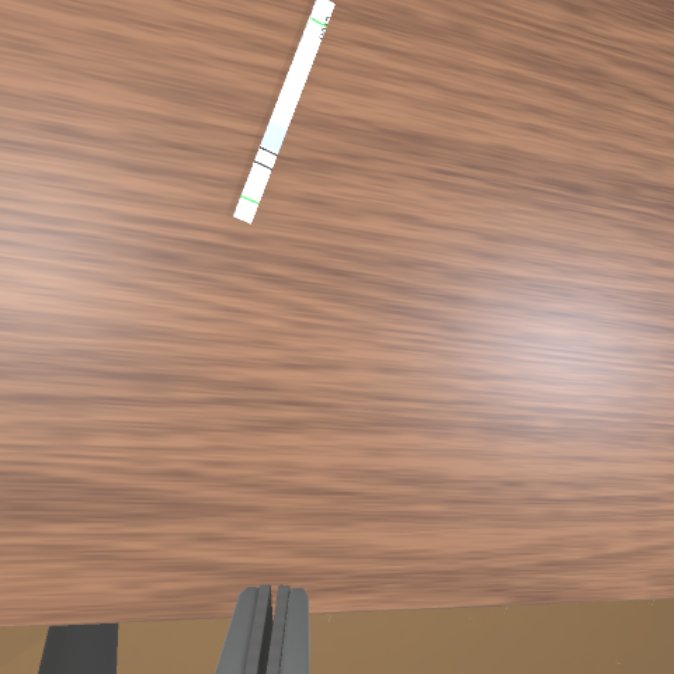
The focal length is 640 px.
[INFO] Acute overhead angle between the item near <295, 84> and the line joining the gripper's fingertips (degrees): 69
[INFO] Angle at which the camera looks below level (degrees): 72
